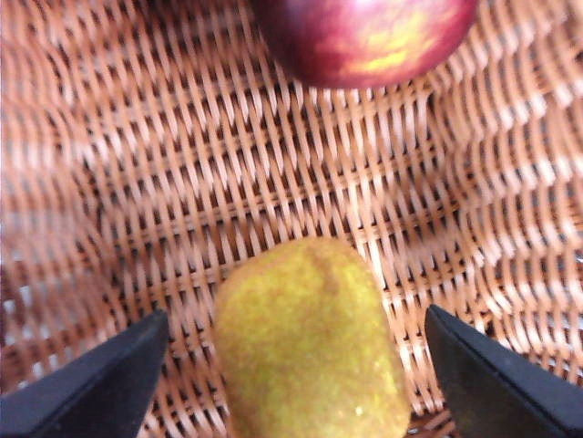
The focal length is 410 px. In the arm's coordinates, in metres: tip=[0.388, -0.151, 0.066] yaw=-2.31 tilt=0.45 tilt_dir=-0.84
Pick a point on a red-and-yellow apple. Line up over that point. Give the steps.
Red-and-yellow apple: at (364, 31)
Spot straight below the gripper: (301, 319)
Offset right in the picture ≈ 0.015 m
Offset up in the picture ≈ 0.076 m
Picture right, in the arm's axes = (cos(yaw), sin(yaw)) = (cos(-2.31), sin(-2.31)) = (-0.674, -0.739)
Picture up, in the arm's axes = (-sin(yaw), cos(yaw)) = (0.739, -0.674)
Move = offset right × picture right + offset up × picture up = 0.015 × (-0.674, -0.739) + 0.076 × (0.739, -0.674) = (0.046, -0.062) m
New position = tip + move = (0.388, -0.151) + (0.046, -0.062) = (0.434, -0.213) m
Distance to move = √(0.046² + (-0.062)²) = 0.077 m
Already lined up (within 0.02 m)? 0.077 ≥ 0.02, so no
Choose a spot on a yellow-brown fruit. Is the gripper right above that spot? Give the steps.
Yellow-brown fruit: at (310, 357)
Spot straight below the gripper: (301, 319)
Offset right in the picture ≈ 0.001 m
Offset up in the picture ≈ -0.007 m
Picture right, in the arm's axes = (cos(yaw), sin(yaw)) = (cos(-2.31), sin(-2.31)) = (-0.674, -0.739)
Picture up, in the arm's axes = (-sin(yaw), cos(yaw)) = (0.739, -0.674)
Move = offset right × picture right + offset up × picture up = 0.001 × (-0.674, -0.739) + (-0.007) × (0.739, -0.674) = (-0.006, 0.004) m
New position = tip + move = (0.388, -0.151) + (-0.006, 0.004) = (0.382, -0.147) m
Distance to move = √((-0.006)² + 0.004²) = 0.007 m
Lined up (within 0.02 m)? 0.007 < 0.02, so yes
